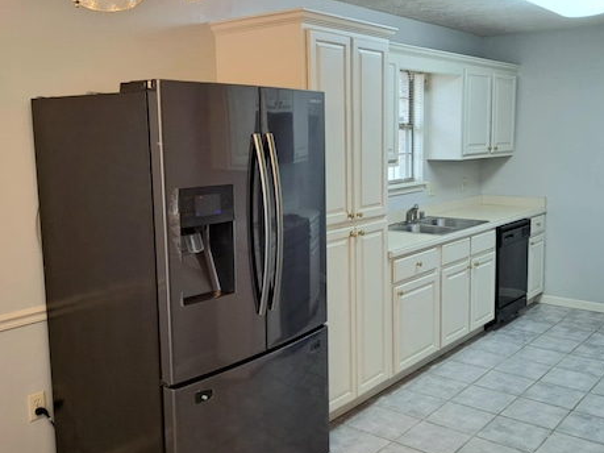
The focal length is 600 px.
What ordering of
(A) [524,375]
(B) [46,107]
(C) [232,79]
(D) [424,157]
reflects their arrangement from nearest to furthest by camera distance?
(B) [46,107] < (C) [232,79] < (A) [524,375] < (D) [424,157]

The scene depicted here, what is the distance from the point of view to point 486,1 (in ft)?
12.7

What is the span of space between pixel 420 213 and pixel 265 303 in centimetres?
265

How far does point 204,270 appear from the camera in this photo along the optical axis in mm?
2176

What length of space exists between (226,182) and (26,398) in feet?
4.18

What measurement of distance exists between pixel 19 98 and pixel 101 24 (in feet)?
1.63

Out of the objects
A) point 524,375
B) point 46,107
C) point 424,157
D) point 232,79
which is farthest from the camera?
point 424,157

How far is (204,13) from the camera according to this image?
303 centimetres

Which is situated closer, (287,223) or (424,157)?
(287,223)

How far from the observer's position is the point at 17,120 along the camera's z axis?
242 centimetres

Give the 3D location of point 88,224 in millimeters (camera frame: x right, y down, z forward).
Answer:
(-800, -8, 2291)

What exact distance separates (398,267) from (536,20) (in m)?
2.46

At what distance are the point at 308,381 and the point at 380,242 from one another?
3.22ft

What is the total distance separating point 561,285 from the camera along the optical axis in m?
5.31

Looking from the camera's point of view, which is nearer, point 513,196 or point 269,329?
point 269,329

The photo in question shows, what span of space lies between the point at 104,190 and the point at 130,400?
77 cm

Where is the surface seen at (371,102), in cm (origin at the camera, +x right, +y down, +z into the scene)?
(37, -65, 316)

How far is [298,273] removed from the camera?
8.37ft

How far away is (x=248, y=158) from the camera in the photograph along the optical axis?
225 centimetres

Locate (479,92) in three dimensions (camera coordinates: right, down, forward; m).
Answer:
(1.44, -1.08, 4.84)

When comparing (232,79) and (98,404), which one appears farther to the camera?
(232,79)

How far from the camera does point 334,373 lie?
312 cm

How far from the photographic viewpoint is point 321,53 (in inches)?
112
